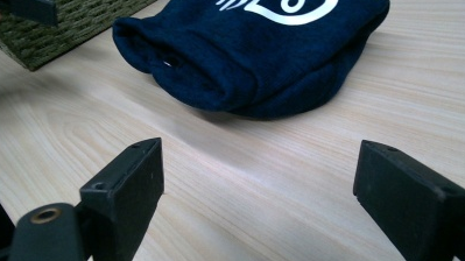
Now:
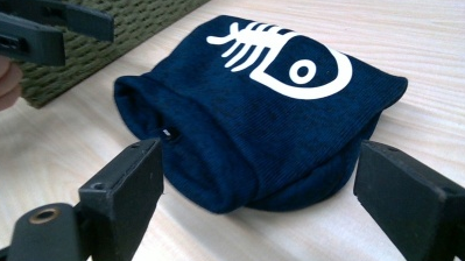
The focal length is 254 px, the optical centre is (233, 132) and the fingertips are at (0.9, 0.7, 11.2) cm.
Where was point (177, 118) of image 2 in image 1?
[177, 41]
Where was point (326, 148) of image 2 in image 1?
[318, 54]
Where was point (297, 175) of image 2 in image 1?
[293, 78]
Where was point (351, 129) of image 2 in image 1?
[340, 38]
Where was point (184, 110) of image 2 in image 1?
[183, 35]
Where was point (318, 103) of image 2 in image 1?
[309, 25]
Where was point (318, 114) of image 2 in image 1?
[309, 33]
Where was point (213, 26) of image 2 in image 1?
out of view
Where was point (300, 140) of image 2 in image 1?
[293, 55]
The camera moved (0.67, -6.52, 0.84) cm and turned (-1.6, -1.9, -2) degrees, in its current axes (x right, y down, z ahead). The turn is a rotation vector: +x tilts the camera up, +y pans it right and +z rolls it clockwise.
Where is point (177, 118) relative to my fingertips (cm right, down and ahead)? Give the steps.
In image 1: (177, 41)
Lens distortion: small
With the camera's turn undone = (177, 41) rotated by (1.6, 1.9, 2) degrees = (189, 32)
Shift in y = 32 - 118 = -86 px
Pixels from centre = 32 - 132 = -100 px
Depth = (focal length * move down - pixels from centre * move ahead) / shift = (254 * (-6.52) - (-100) * 0.84) / (-86) = (-1656.08 - (-84)) / (-86) = -1572.08 / (-86) = 18.3 cm
Right of the camera = (x - centre x) * depth / focal length = (177 - 233) * 18.3 / 254 = -4.0 cm
Down from the camera = (y - centre y) * depth / focal length = (118 - 132) * 18.3 / 254 = -1.0 cm
Offset = (right, down, depth) - fingertips = (-4.0, -1.0, 18.3) - (0.9, 0.7, 11.2) = (-4.9, -1.7, 7.1) cm
Would closing now pinch that exact spot? no
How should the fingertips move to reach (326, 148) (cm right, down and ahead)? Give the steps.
In image 1: (318, 54)
Lens distortion: small
With the camera's turn undone = (318, 54) rotated by (1.6, 1.9, 2) degrees = (331, 48)
Shift in y = 48 - 148 = -100 px
Pixels from centre = 48 - 132 = -84 px
Depth = (focal length * move down - pixels from centre * move ahead) / shift = (254 * (-6.52) - (-84) * 0.84) / (-100) = (-1656.08 - (-70.56)) / (-100) = -1585.52 / (-100) = 15.9 cm
Right of the camera = (x - centre x) * depth / focal length = (326 - 233) * 15.9 / 254 = 5.8 cm
Down from the camera = (y - centre y) * depth / focal length = (148 - 132) * 15.9 / 254 = 1.0 cm
Offset = (right, down, depth) - fingertips = (5.8, 1.0, 15.9) - (0.9, 0.7, 11.2) = (4.9, 0.3, 4.7) cm
Would closing now pinch that exact spot? no
